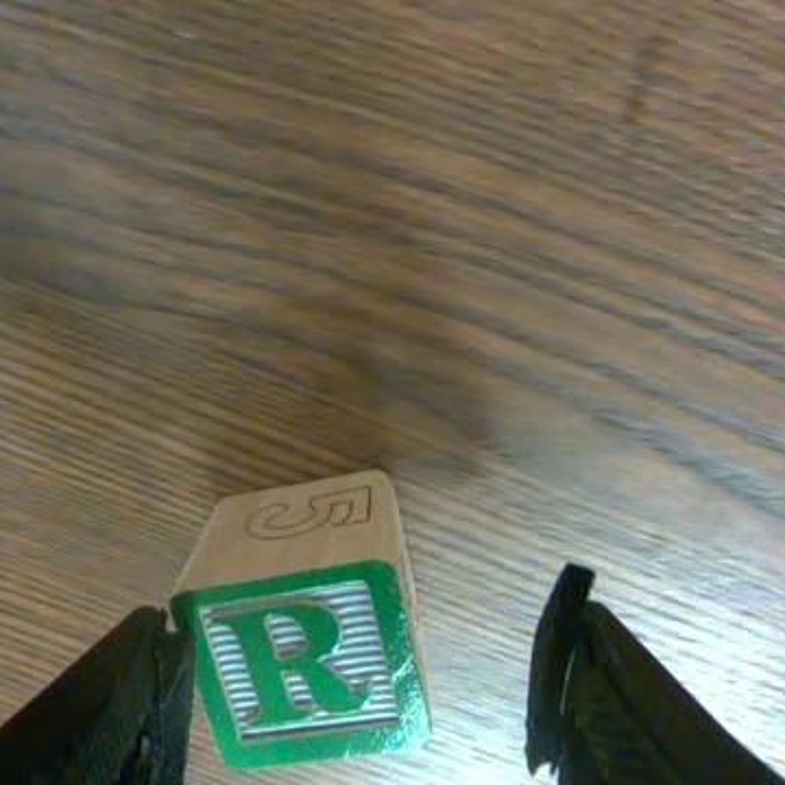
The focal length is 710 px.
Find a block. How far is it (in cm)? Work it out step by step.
Location: (293, 600)
Edge pixels: (198, 641), (413, 605)
Span in the image = sqrt((413 - 198)^2 + (641 - 605)^2) = 218 px
Actual span ≈ 2.7 cm
Distance from the camera = focal length * actual span / span in the image = 710 * 2.7 / 218 = 8.8 cm
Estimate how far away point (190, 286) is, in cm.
11.2
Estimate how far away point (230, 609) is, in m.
0.087
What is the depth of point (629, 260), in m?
0.106
